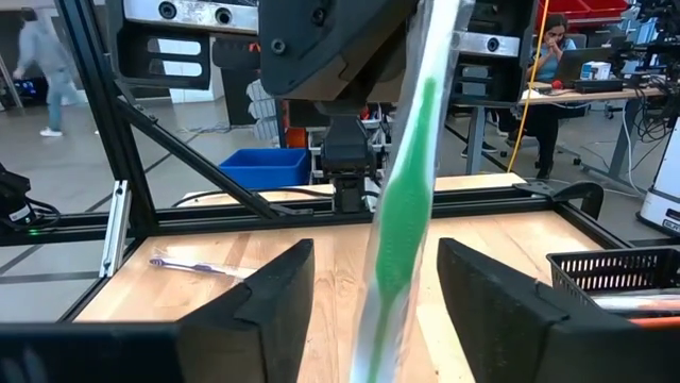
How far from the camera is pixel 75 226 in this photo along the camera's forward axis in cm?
62.1

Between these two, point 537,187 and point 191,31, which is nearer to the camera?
point 191,31

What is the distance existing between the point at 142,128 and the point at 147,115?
2.1 centimetres

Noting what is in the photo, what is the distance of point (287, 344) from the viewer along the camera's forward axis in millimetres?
74

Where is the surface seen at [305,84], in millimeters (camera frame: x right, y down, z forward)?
(-13, -39, 123)

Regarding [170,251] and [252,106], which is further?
[252,106]

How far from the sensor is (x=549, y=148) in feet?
8.87

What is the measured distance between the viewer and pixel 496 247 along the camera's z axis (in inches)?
20.45

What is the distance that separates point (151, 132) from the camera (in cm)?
52.7

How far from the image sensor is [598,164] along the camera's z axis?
292.7 centimetres

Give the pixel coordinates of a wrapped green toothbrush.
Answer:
(409, 182)

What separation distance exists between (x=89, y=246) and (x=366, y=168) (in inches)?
20.40

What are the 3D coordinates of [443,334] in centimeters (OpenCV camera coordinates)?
(11.2, 15.5, 37.5)

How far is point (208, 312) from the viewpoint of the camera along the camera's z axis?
61mm

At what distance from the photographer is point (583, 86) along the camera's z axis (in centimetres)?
216.7

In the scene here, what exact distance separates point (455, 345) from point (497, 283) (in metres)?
0.33

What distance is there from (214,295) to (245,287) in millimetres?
425

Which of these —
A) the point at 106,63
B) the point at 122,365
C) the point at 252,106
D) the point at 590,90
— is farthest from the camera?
the point at 252,106
